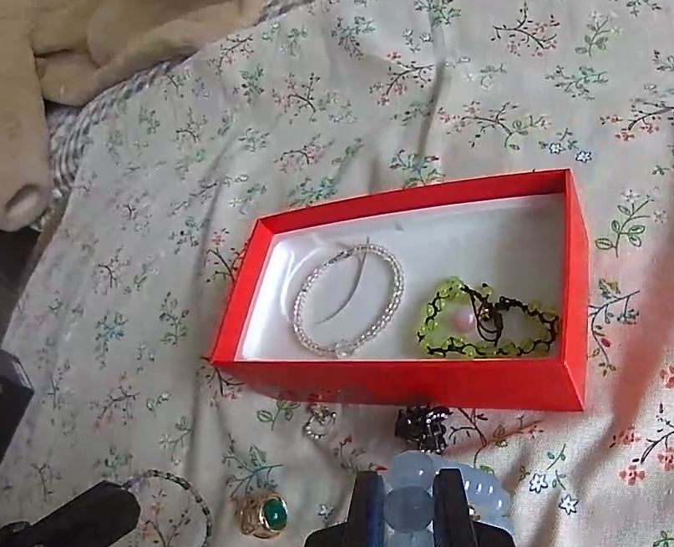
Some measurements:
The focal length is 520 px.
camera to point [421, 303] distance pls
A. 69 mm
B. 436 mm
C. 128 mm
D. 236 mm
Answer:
D.
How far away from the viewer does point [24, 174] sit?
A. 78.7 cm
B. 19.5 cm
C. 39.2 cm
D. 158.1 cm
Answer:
A.
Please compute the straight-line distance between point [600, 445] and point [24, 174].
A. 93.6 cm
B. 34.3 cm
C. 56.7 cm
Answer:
A.
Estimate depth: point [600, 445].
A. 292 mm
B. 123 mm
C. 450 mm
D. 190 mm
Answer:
D.
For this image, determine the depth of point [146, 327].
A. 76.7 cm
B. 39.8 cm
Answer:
B.
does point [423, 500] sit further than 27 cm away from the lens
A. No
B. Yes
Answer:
A.
